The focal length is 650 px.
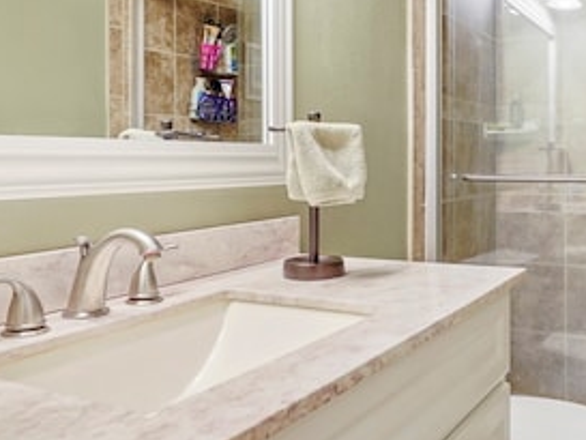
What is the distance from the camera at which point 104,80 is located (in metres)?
1.09

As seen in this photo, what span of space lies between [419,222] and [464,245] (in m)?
0.24

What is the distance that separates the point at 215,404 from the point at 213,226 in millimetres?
755

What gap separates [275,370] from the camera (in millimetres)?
711

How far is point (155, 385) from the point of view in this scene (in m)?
1.00

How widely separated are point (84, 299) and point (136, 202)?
0.24 meters

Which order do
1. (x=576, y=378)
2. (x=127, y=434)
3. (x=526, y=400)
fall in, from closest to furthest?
(x=127, y=434) < (x=526, y=400) < (x=576, y=378)

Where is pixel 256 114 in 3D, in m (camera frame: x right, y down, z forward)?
(-0.08, -0.24, 1.44)

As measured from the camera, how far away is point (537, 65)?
2.16 meters

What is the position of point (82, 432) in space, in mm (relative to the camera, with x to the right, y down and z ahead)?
(-166, 170, 565)

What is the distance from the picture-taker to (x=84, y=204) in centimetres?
109

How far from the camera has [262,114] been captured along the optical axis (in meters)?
1.46

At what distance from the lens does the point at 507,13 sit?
2208 mm

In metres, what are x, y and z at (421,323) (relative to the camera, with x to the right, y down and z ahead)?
(0.18, 0.14, 0.89)

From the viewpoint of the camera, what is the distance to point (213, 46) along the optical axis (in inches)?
51.4

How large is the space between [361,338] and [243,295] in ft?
1.18

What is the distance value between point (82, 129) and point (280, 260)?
0.57 m

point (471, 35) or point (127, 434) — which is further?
point (471, 35)

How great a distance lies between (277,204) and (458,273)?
1.56 ft

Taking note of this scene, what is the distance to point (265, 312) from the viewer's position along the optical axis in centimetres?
112

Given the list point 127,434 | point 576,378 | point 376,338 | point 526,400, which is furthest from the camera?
point 576,378

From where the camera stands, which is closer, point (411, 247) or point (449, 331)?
point (449, 331)

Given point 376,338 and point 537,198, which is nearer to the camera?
point 376,338
